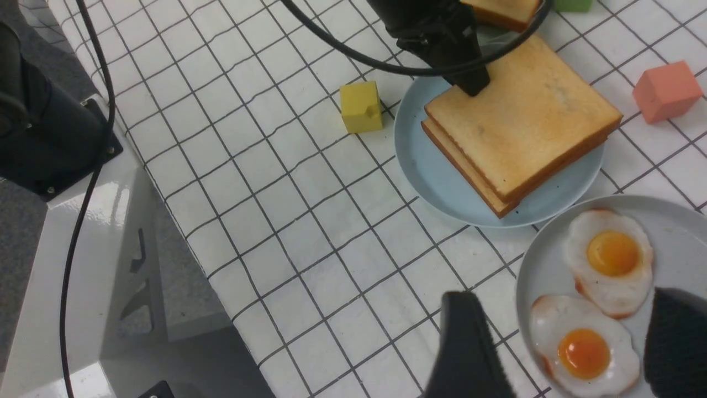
Euclidean distance pixel (562,20) to pixel (41,279) (centimetres): 57.9
sensor-to-pixel (562,20) distance (centimetres): 50.9
pixel (41,279) range from camera (centimetres): 49.5
farther of pixel (417,371) and pixel (76,212): pixel (76,212)
